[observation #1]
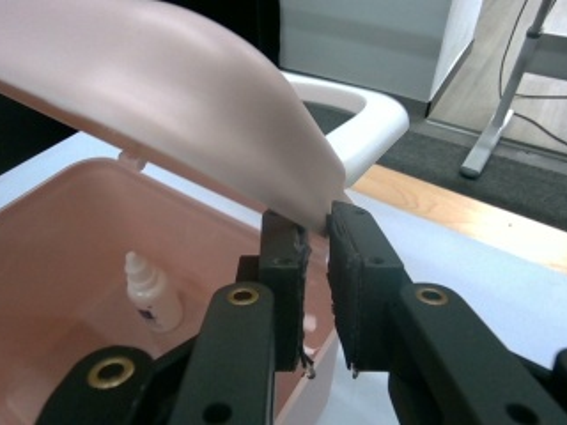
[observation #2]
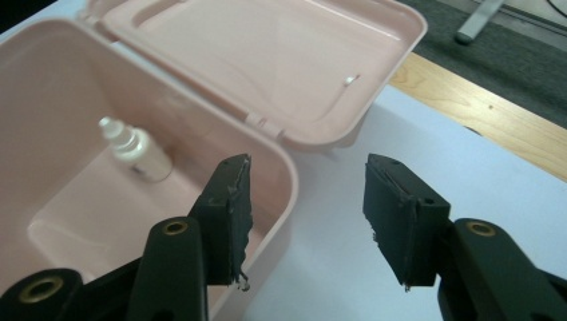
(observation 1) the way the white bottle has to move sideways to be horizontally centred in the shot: right.
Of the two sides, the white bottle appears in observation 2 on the left.
